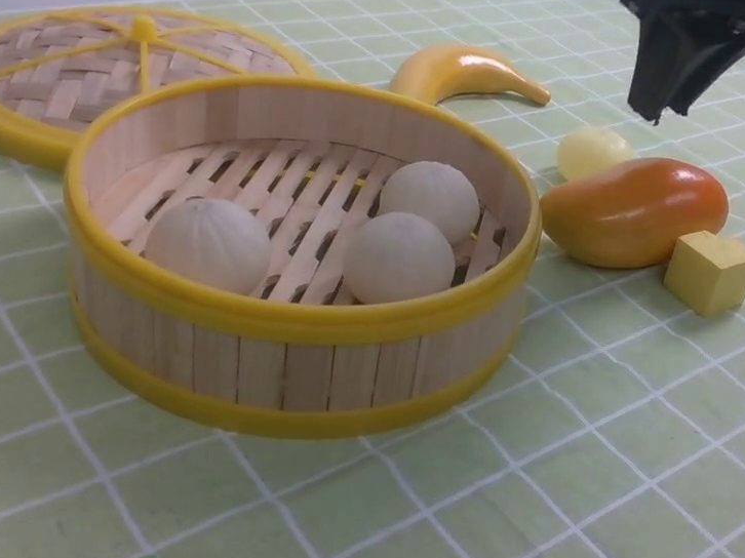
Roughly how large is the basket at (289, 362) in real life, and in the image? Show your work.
True size ≈ 20.0 cm
Edges: (70, 256), (535, 256)
Size in pixels = 535 - 70 = 465 px
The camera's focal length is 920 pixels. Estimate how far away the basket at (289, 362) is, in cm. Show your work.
Distance from the camera = focal length × true size / size in pixels = 920 × 20.0 / 465 = 39.6 cm
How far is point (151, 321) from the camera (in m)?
0.370
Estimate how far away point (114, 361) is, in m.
0.395
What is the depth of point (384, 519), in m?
0.365
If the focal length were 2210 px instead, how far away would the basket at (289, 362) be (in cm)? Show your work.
Distance from the camera = focal length × true size / size in pixels = 2210 × 20.0 / 465 = 95.1 cm
